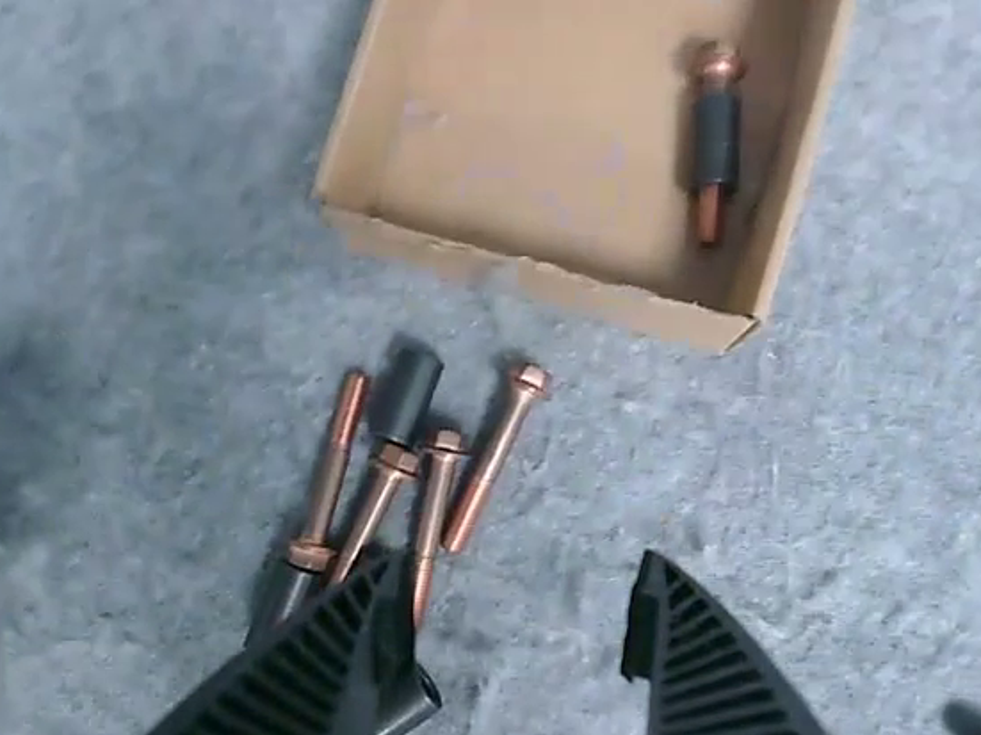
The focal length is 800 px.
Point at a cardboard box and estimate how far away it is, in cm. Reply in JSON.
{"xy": [494, 161], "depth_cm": 31.3}
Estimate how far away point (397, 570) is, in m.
0.120
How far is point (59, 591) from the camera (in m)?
0.311
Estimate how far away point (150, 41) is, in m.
0.333
